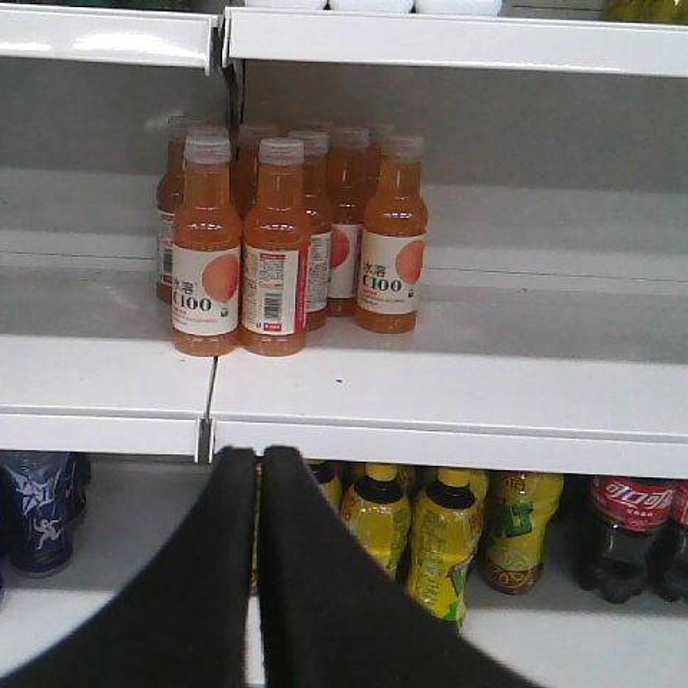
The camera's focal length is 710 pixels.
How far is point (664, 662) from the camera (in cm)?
72.9
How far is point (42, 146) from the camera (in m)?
0.828
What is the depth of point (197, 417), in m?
0.570
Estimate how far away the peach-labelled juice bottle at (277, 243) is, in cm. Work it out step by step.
True size ≈ 19.7 cm
Opposite edges: (270, 355), (284, 139)
Apparent size = √((284 - 270)² + (355 - 139)²) = 216 px
Depth = focal length × true size / apparent size = 710 × 19.7 / 216 = 64.8 cm
